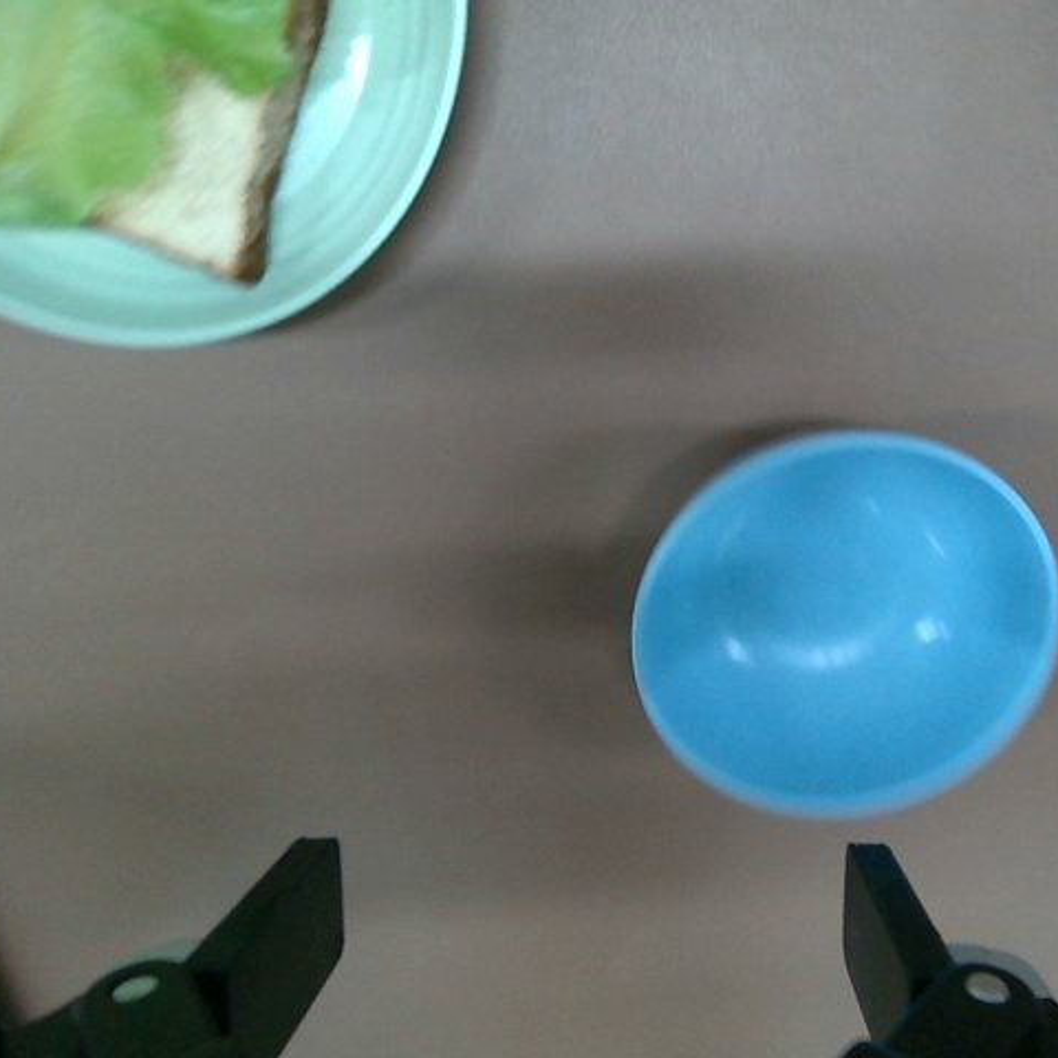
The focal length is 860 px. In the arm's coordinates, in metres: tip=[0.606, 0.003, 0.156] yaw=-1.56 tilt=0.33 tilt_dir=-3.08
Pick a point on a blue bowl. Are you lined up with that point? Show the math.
Blue bowl: at (851, 600)
Where the gripper would land: (612, 535)
Gap right in the picture ≈ 0.085 m
Gap up in the picture ≈ -0.022 m
Picture right, in the arm's axes = (cos(yaw), sin(yaw)) = (cos(-1.56), sin(-1.56)) = (0.011, -1.000)
Picture up, in the arm's axes = (-sin(yaw), cos(yaw)) = (1.000, 0.011)
Move = gap right · picture right + gap up · picture up = 0.085 · (0.011, -1.000) + (-0.022) · (1.000, 0.011) = (-0.021, -0.085) m
Target = tip + move = (0.606, 0.003) + (-0.021, -0.085) = (0.585, -0.082) m
Distance to move = √((-0.021)² + (-0.085)²) = 0.088 m
Lined up (within 0.02 m)? 0.088 ≥ 0.02, so no
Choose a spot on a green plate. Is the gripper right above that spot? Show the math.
Green plate: at (382, 93)
Where the gripper would land: (612, 535)
Gap right in the picture ≈ -0.060 m
Gap up in the picture ≈ 0.143 m
Picture right, in the arm's axes = (cos(yaw), sin(yaw)) = (cos(-1.56), sin(-1.56)) = (0.011, -1.000)
Picture up, in the arm's axes = (-sin(yaw), cos(yaw)) = (1.000, 0.011)
Move = gap right · picture right + gap up · picture up = -0.060 · (0.011, -1.000) + 0.143 · (1.000, 0.011) = (0.142, 0.062) m
Target = tip + move = (0.606, 0.003) + (0.142, 0.062) = (0.748, 0.065) m
Distance to move = √(0.142² + 0.062²) = 0.155 m
Lined up (within 0.02 m)? 0.155 ≥ 0.02, so no
